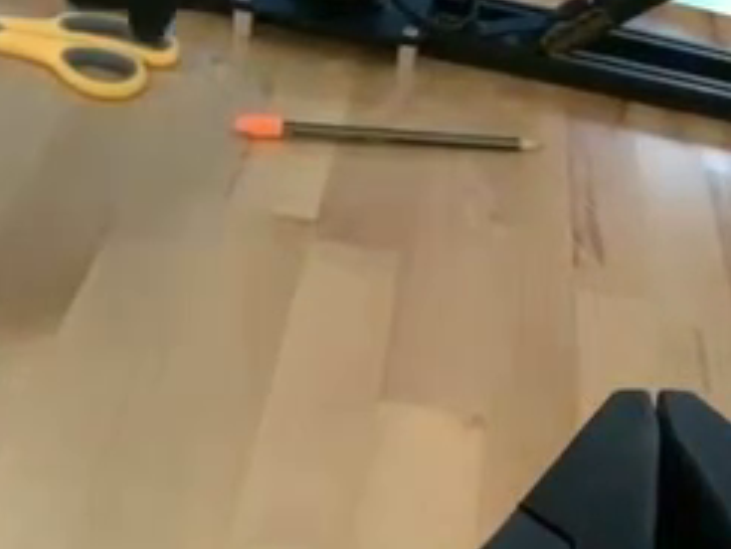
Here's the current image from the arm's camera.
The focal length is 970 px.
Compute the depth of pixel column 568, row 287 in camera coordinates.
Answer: 51.9cm or so.
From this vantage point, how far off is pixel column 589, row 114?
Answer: The depth is 65.1cm.
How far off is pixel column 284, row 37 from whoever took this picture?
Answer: 66.7cm or so.
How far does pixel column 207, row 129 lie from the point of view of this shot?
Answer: 58.2cm, roughly.
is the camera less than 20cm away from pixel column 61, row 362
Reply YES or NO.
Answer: NO.
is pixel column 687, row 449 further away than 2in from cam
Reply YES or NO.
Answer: YES.
